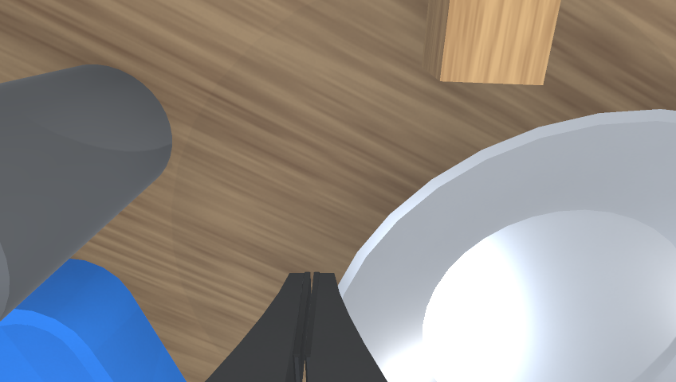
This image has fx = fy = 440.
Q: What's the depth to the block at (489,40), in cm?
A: Looks like 10.2 centimeters.
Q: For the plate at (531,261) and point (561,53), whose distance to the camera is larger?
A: The plate at (531,261) lies farther out.
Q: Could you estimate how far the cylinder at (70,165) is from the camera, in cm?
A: Roughly 8.9 centimeters from the viewpoint.
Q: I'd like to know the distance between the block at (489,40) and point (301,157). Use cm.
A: Approximately 6.6 centimeters.
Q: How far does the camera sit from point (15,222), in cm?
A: It's 7.3 centimeters away.
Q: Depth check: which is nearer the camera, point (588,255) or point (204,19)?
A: Point (204,19), by the look of it.
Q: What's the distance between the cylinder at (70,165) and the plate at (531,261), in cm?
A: I'd say 13.7 centimeters.
